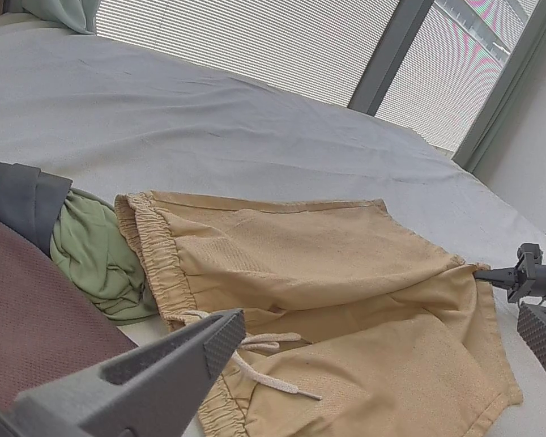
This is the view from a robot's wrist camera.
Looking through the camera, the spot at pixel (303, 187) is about 55 cm away.
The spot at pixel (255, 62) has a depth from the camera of 119 cm.
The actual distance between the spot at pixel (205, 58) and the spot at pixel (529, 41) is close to 202 cm.
